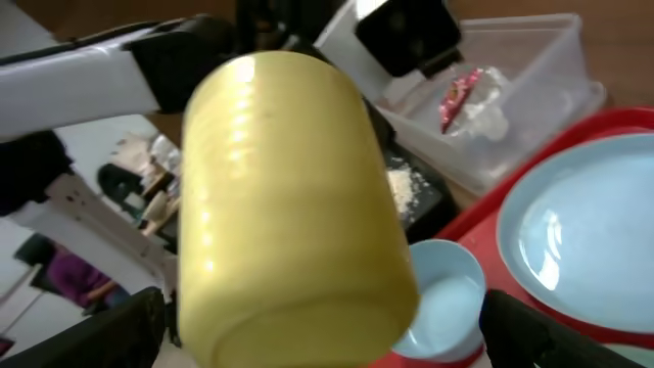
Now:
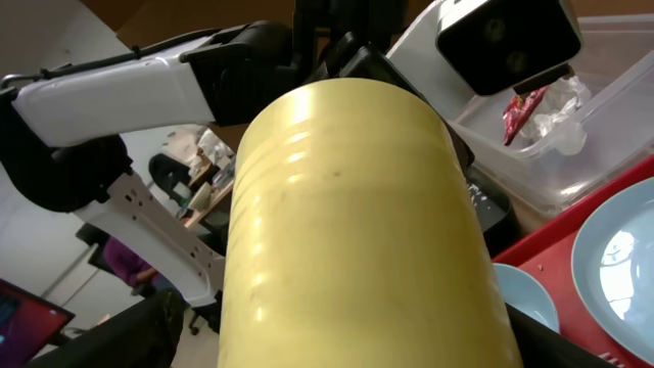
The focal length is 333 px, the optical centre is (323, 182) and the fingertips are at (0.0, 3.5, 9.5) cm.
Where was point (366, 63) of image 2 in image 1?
[296, 48]
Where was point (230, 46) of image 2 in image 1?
[171, 34]
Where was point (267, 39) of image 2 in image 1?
[208, 29]
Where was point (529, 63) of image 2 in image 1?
[426, 48]
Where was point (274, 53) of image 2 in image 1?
[215, 42]
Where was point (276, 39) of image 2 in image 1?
[217, 31]
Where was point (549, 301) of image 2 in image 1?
[479, 269]
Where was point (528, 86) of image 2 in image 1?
[430, 68]
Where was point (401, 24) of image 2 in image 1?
[328, 15]
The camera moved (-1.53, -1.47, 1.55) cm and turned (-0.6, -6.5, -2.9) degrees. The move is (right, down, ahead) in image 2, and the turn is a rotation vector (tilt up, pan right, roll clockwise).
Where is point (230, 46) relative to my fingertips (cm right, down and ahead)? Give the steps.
Match in image 1: (171, 34)
Lens distortion: small, but the shift is too small to rely on once the turn is undone
Estimated depth ≈ 21.7 cm
Right of the camera = (x - centre x) * depth / focal length = (230 - 323) * 21.7 / 333 = -6.1 cm
Down from the camera = (y - centre y) * depth / focal length = (46 - 182) * 21.7 / 333 = -8.9 cm
Offset = (right, down, depth) - fingertips = (-6.1, -8.9, 21.7) - (0.0, 3.5, 9.5) = (-6.1, -12.4, 12.2) cm
Is that point where the fingertips would close? no
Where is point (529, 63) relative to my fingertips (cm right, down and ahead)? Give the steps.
Match in image 1: (426, 48)
Lens distortion: small
Without the rotation = (426, 48) rotated by (0.6, 6.5, 2.9) degrees = (477, 44)
Parallax in x = 477 - 529 = -52 px
Pixels from centre = 477 - 323 = 154 px
Depth = (focal length * move right - pixels from centre * move ahead) / parallax = (333 * (-1.53) - 154 * 1.55) / (-52) = (-509.49 - 238.7) / (-52) = -748.19 / (-52) = 14.4 cm
Right of the camera = (x - centre x) * depth / focal length = (529 - 323) * 14.4 / 333 = 8.9 cm
Down from the camera = (y - centre y) * depth / focal length = (63 - 182) * 14.4 / 333 = -5.1 cm
Offset = (right, down, depth) - fingertips = (8.9, -5.1, 14.4) - (0.0, 3.5, 9.5) = (8.9, -8.6, 4.9) cm
Is that point where the fingertips would close? no
